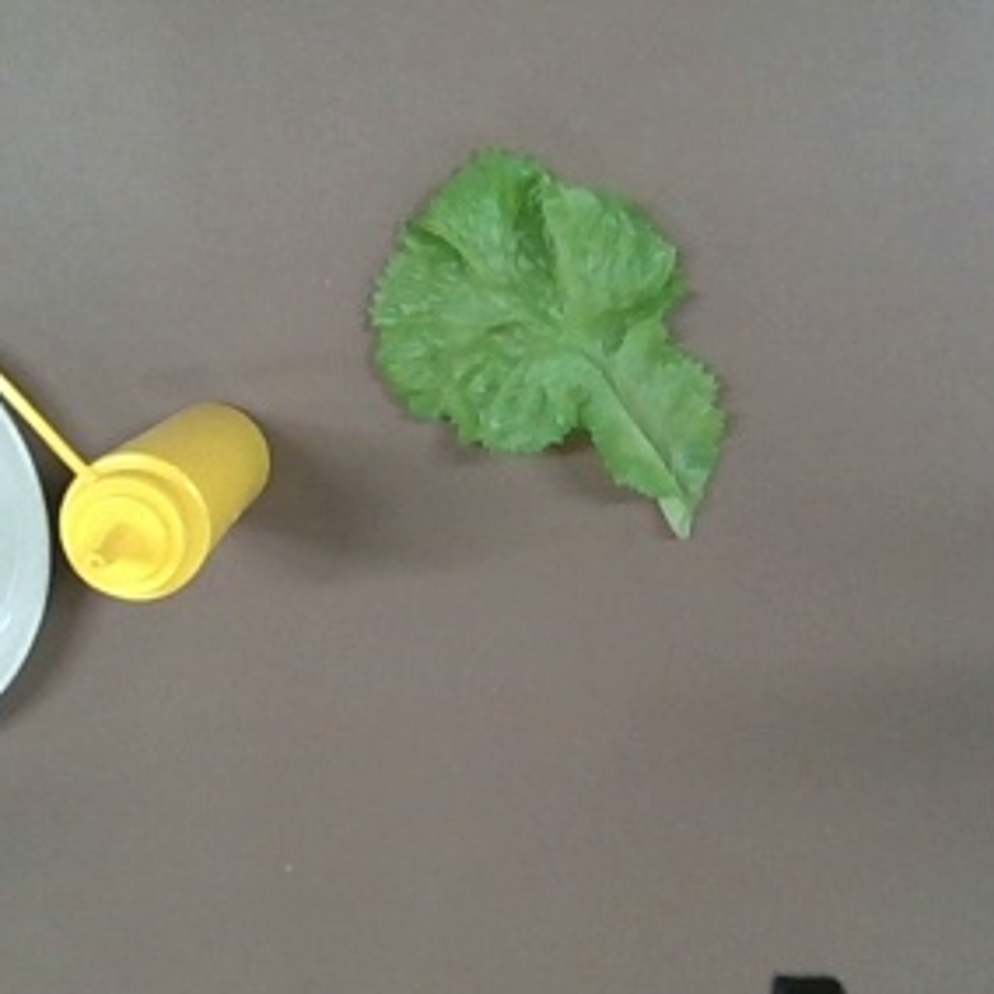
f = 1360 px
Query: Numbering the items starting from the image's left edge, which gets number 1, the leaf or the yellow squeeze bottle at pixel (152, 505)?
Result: the yellow squeeze bottle
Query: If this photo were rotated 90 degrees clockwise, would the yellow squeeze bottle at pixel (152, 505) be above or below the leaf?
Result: above
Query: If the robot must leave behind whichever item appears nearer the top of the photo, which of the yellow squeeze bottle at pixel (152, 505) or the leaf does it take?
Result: the yellow squeeze bottle
